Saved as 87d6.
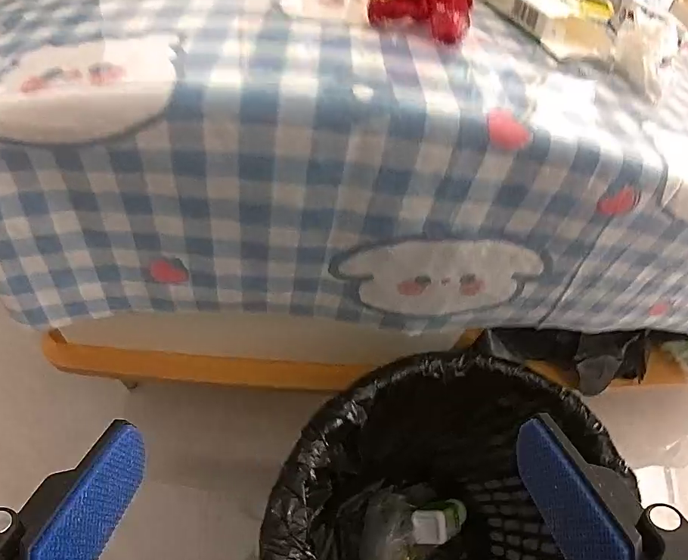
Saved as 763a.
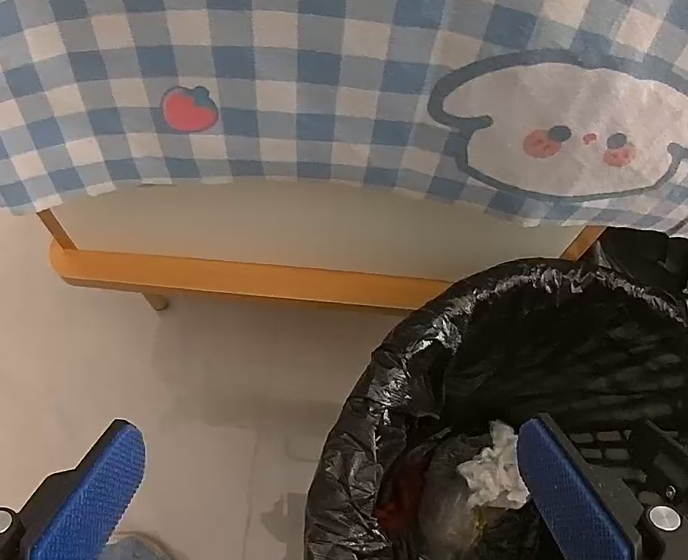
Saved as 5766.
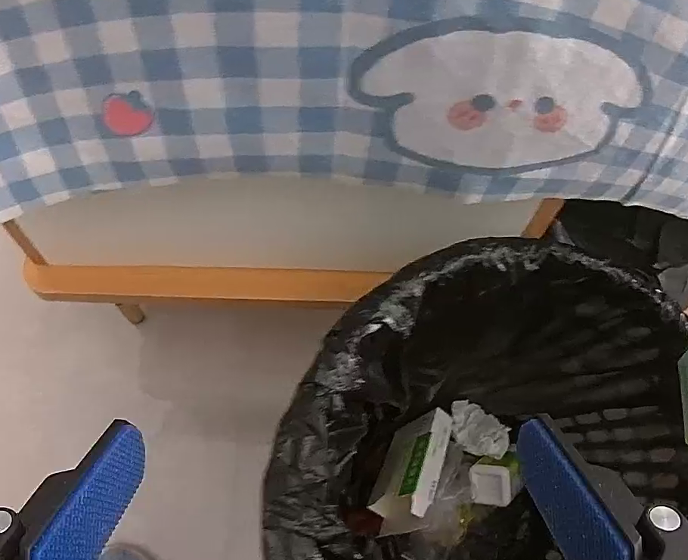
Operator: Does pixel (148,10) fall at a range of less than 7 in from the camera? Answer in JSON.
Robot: {"result": true}
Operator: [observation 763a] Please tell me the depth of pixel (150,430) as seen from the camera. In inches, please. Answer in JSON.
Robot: {"result_in": 17.3}
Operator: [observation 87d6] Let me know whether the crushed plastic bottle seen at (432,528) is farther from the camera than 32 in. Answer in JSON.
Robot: {"result": false}
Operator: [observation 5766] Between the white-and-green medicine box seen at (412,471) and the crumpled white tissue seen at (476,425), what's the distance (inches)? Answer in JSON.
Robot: {"result_in": 3.2}
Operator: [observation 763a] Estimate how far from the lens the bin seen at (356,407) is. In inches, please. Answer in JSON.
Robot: {"result_in": 8.1}
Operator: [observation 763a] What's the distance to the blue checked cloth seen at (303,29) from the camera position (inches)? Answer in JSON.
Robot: {"result_in": 5.3}
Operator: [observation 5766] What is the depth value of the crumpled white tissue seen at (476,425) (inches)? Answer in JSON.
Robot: {"result_in": 15.8}
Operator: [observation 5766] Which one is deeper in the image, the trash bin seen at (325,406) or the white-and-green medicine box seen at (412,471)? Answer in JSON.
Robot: {"result": "white-and-green medicine box"}
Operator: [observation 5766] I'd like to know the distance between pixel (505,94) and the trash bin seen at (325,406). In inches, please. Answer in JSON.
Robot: {"result_in": 6.0}
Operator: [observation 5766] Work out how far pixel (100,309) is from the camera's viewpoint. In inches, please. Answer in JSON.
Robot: {"result_in": 19.7}
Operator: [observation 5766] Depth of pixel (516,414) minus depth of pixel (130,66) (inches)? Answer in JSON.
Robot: {"result_in": 9.2}
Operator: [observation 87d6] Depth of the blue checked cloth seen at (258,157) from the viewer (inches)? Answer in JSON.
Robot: {"result_in": 7.4}
